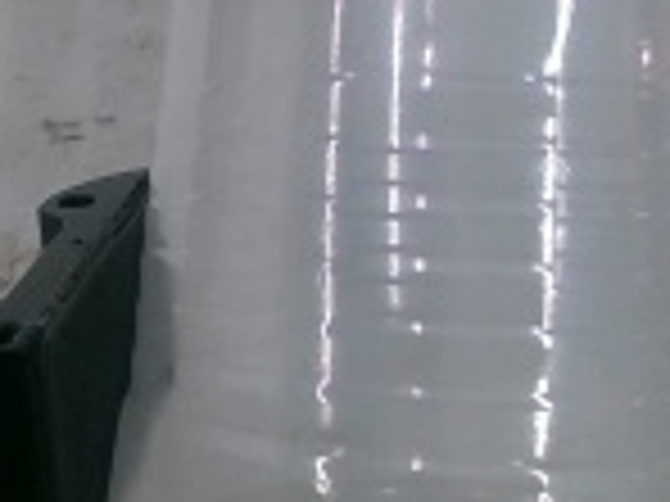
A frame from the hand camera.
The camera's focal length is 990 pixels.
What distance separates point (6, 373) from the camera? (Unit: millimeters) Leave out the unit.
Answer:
75
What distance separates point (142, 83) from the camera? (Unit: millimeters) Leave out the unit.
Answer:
222
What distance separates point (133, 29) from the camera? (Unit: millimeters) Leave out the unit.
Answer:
224
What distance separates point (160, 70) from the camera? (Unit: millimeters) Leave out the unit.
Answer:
222
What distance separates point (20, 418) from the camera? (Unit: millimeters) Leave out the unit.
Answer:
76
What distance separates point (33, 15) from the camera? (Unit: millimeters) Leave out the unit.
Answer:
224
